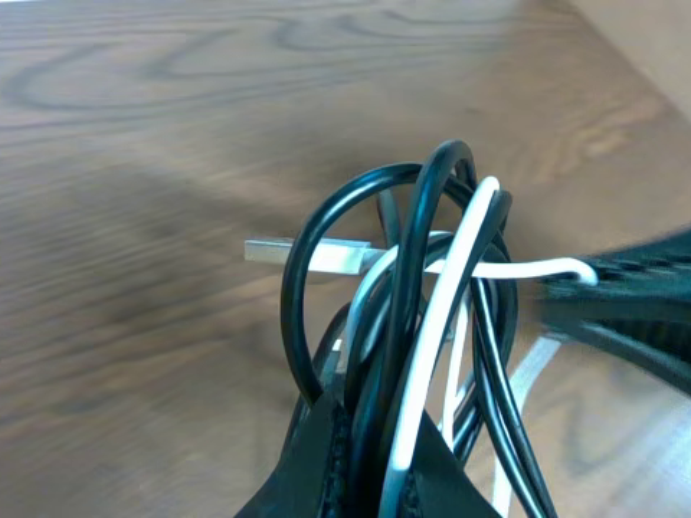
Along the camera's viewing axis, the spot at (x=209, y=461) is 11.0 inches out.
From the spot at (x=291, y=164) to the spot at (x=261, y=140) it is 1.4 inches.
Subtracting the depth of the spot at (x=248, y=374) from that of the spot at (x=577, y=416) gives 2.2 inches.
Between the spot at (x=291, y=164) and the spot at (x=241, y=443), the lens is nearest to the spot at (x=241, y=443).
